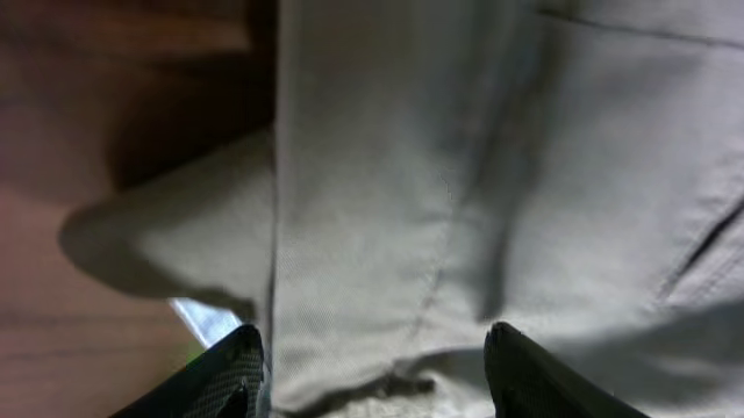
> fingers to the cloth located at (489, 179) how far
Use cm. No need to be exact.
Estimated at 5 cm.
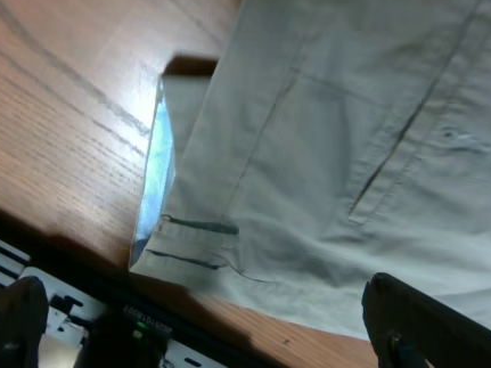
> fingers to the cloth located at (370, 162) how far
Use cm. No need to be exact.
Estimated at 16 cm.
